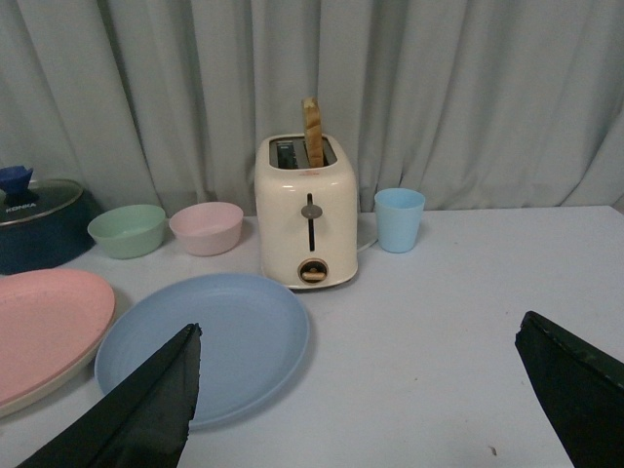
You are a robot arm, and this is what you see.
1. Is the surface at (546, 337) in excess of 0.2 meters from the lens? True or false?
False
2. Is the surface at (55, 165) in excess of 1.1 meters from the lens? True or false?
False
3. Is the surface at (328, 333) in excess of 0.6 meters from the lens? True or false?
False
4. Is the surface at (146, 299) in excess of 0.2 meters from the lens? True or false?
True
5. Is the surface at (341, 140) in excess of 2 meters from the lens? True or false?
False
